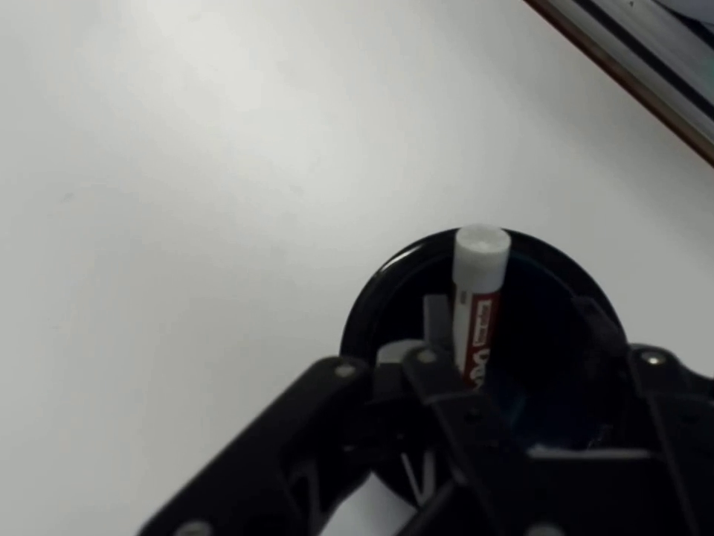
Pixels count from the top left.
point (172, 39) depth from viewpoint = 31.0 centimeters
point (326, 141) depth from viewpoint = 30.0 centimeters
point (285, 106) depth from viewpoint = 30.4 centimeters
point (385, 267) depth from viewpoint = 19.7 centimeters
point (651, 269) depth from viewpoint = 29.3 centimeters
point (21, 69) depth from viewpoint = 30.2 centimeters
